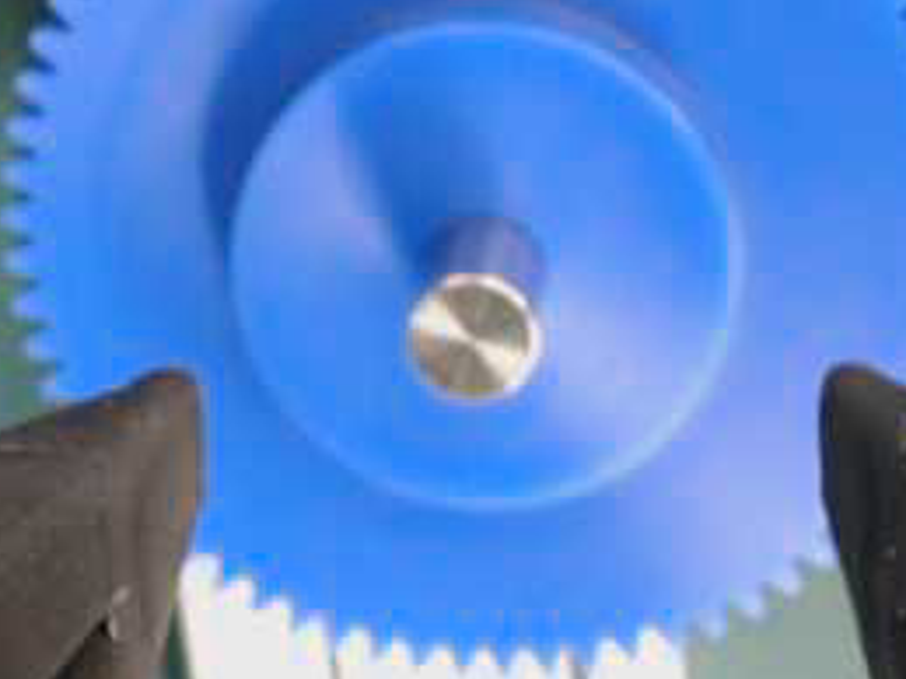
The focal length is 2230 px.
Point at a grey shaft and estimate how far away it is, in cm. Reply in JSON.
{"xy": [480, 334], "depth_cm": 20.7}
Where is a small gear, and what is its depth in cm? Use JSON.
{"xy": [494, 190], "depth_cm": 22.2}
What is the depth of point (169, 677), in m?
0.310
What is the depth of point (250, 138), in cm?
22.9
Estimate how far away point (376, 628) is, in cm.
24.8
